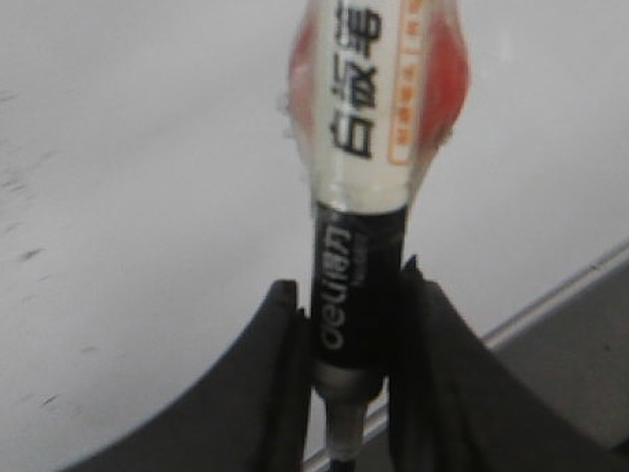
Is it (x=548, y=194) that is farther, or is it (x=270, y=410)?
(x=548, y=194)

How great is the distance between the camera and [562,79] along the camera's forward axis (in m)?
0.307

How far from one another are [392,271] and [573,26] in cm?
22.9

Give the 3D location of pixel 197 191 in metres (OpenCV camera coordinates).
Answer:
(-0.047, -0.018, 0.276)

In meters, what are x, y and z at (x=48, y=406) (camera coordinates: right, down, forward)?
(-0.116, 0.074, 0.315)

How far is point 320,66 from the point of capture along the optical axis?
0.324 ft

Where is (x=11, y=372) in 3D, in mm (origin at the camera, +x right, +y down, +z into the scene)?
(-125, 56, 297)

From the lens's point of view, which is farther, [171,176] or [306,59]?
[171,176]

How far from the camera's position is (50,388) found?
30.9 centimetres

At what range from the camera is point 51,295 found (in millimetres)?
282

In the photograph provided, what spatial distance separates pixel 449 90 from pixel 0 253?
0.209m

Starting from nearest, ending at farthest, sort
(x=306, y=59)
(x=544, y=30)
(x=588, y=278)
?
(x=306, y=59)
(x=544, y=30)
(x=588, y=278)

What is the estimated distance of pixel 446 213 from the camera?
33.3cm

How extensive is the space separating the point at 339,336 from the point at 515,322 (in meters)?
0.310

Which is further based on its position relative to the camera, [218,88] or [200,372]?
[200,372]

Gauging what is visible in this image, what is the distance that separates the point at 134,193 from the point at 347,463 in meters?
0.160

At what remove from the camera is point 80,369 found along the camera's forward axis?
12.17 inches

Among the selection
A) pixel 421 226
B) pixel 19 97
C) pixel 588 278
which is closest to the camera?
pixel 19 97

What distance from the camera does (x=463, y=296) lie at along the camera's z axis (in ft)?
1.227

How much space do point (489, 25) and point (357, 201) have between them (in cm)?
20.3

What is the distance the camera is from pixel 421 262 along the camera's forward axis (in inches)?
13.68

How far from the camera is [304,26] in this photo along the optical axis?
0.101 metres
